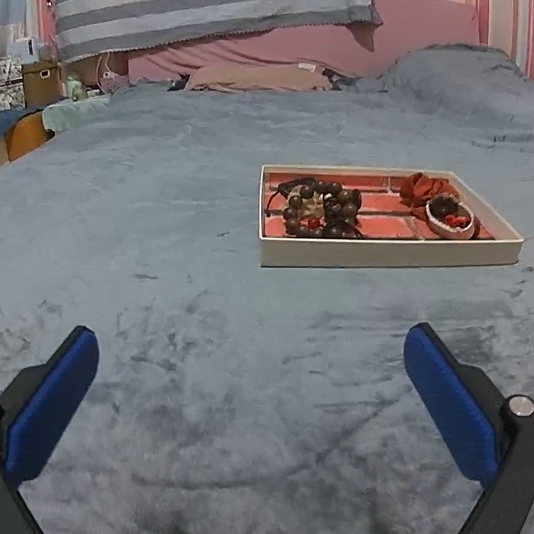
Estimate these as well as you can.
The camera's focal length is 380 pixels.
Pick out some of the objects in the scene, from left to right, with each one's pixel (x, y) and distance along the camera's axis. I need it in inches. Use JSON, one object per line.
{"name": "brown storage box", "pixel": [42, 81], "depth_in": 75.6}
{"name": "pink pillow", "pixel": [227, 77], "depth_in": 66.2}
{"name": "brown beaded bracelet", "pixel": [315, 208], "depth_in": 19.1}
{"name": "small round white basket", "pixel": [439, 227], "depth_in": 17.9}
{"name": "brown storage box", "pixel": [503, 244], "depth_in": 15.1}

